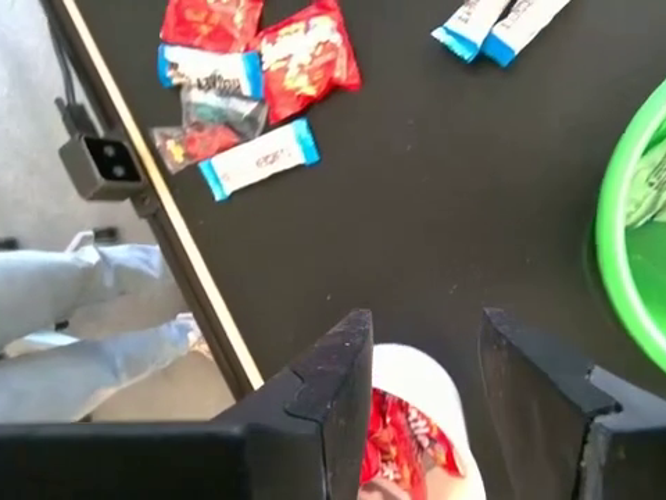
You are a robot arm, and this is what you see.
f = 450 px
- the red candy near (308, 63) offset from gripper (L/R): 7 centimeters to the left
- Gripper-view vertical move to the red candy near (308, 63): Up
- forward distance from the gripper tips along the approach axis to the red candy near (308, 63): 27 centimeters
